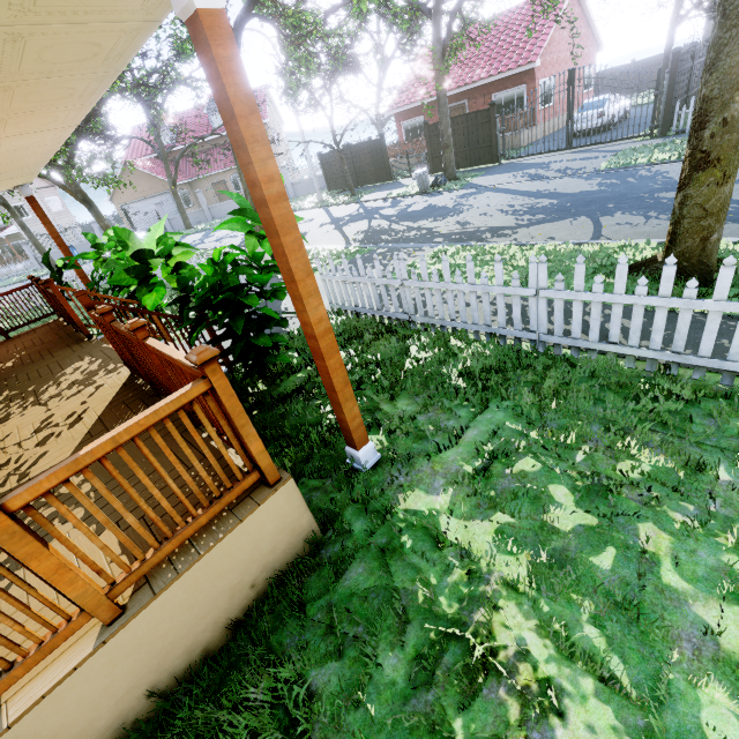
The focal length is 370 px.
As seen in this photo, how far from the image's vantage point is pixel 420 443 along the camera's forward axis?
368 centimetres

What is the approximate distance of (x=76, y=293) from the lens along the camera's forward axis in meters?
4.32

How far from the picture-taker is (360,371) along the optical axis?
516 cm

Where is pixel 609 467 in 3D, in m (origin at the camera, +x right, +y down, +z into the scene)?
(1.88, 0.76, 2.89)

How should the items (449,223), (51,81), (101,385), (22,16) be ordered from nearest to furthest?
1. (22,16)
2. (51,81)
3. (101,385)
4. (449,223)

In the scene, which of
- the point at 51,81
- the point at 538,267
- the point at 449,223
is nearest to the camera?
the point at 51,81

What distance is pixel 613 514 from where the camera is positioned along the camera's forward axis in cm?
264

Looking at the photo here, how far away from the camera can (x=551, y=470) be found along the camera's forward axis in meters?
3.07

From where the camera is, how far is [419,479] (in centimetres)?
324

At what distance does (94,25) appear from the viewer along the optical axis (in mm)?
2248

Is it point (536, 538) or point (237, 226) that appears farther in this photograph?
point (237, 226)

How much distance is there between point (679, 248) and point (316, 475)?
5.73m

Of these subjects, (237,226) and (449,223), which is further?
(449,223)

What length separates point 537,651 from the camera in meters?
2.09

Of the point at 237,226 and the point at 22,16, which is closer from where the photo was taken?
the point at 22,16

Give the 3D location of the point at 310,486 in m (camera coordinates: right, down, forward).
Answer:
(-0.57, 1.12, 3.54)

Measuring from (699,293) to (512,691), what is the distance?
17.6ft

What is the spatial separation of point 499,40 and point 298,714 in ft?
98.8

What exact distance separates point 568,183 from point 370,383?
11.7 m

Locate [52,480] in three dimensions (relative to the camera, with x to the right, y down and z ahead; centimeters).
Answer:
(-146, 51, 170)

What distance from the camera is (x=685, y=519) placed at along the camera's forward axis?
2504 mm

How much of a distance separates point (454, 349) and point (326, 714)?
154 inches

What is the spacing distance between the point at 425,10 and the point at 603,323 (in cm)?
1750
